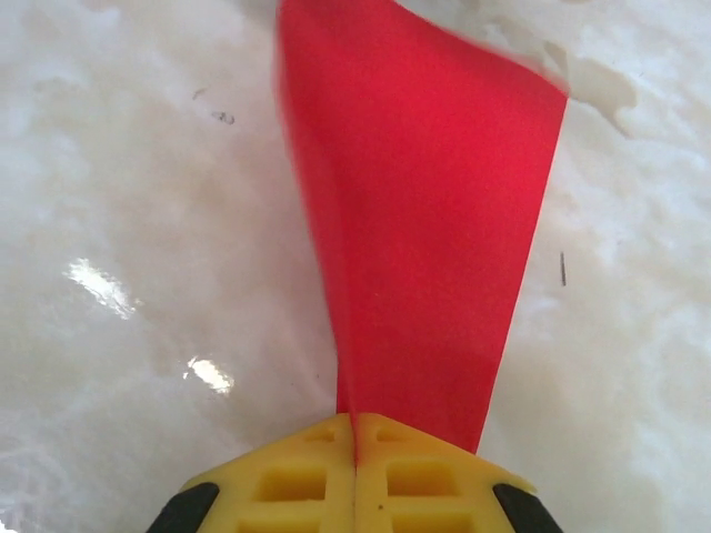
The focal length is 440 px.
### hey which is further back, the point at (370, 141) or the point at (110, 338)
point at (370, 141)

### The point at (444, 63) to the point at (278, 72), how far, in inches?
2.1

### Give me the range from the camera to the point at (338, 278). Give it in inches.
4.3

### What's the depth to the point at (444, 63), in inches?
5.4

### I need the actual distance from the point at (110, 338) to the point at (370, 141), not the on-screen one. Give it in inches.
3.2

